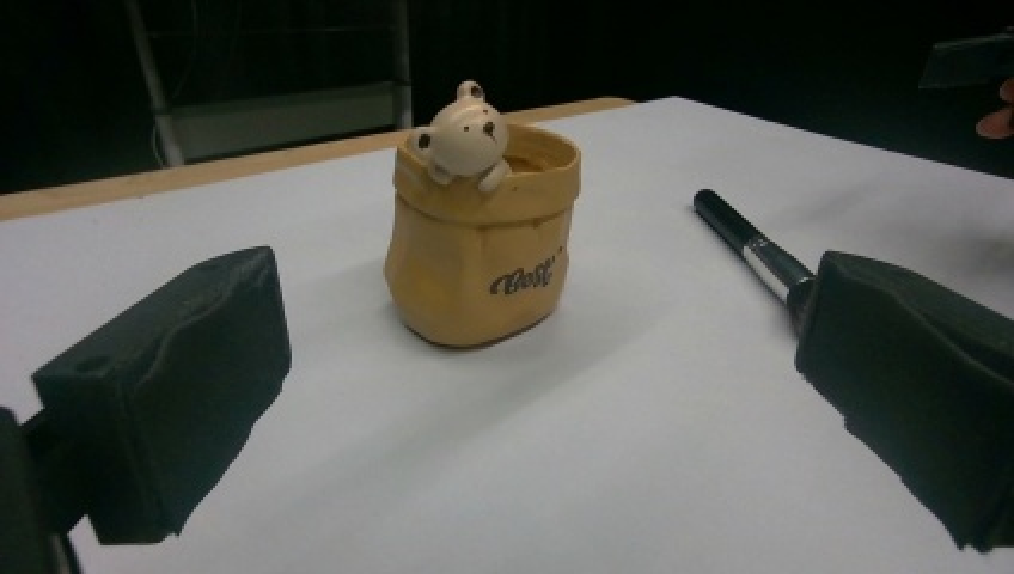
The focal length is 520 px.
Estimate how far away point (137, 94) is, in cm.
158.5
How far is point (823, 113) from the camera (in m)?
0.984
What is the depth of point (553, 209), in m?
0.209
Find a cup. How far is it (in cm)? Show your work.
Location: (484, 245)
Edges: (396, 206), (569, 227)
Size in the image = √((569 - 396)² + (227 - 206)²) = 174 px
Actual size ≈ 7.3 cm
Depth = focal length × actual size / size in the image = 520 × 7.3 / 174 = 21.8 cm
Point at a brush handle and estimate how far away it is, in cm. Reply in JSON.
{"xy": [747, 245], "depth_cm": 30.2}
